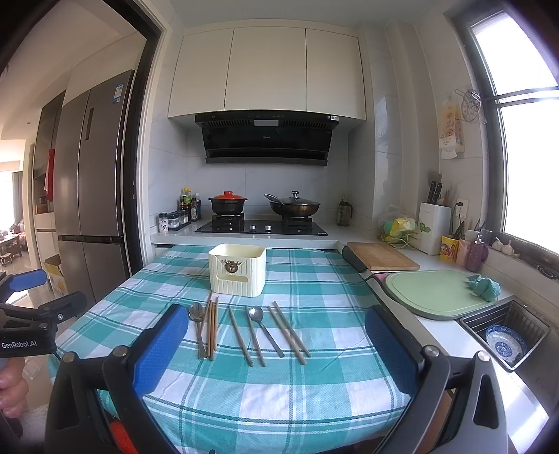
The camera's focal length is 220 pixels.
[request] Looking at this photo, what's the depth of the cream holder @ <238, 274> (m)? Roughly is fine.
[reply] 0.61 m
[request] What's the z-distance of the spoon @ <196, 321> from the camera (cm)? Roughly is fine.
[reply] 48 cm
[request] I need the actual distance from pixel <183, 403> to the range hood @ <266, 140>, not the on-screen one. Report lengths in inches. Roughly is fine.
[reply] 58 in
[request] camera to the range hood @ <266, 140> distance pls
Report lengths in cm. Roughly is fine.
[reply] 135 cm
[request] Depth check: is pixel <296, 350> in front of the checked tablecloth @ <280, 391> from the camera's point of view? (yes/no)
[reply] no
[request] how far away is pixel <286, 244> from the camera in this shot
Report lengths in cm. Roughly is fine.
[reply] 109 cm
